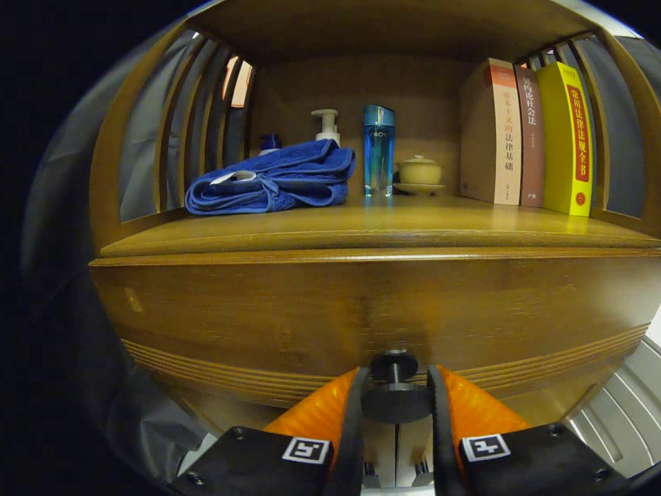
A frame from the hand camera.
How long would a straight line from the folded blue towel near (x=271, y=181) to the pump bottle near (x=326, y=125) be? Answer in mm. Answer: roughly 264 millimetres
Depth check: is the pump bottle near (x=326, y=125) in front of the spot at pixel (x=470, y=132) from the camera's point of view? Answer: nope
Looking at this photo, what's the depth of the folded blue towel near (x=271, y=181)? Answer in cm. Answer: roughly 23.5 centimetres
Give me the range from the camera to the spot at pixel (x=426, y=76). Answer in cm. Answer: roughly 38.8 centimetres
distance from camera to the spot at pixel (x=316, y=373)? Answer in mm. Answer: roughly 140 millimetres
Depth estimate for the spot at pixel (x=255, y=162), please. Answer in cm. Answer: roughly 28.6 centimetres
